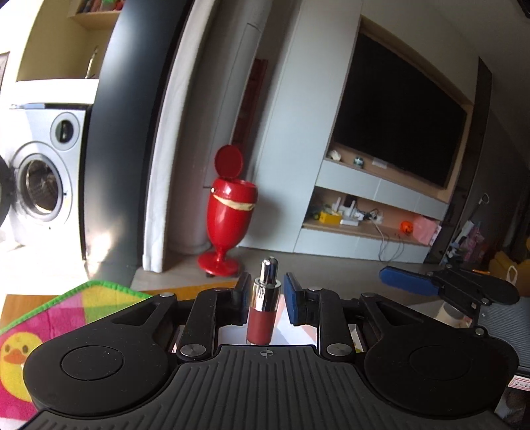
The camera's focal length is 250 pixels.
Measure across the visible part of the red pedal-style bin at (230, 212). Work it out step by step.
Actual size ≈ 71.9 cm
Edges: (220, 275), (240, 151)
Apparent size = √((240 − 220)² + (275 − 151)²) = 126 px
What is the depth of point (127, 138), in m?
0.951
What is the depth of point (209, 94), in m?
1.182
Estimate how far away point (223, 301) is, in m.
0.101
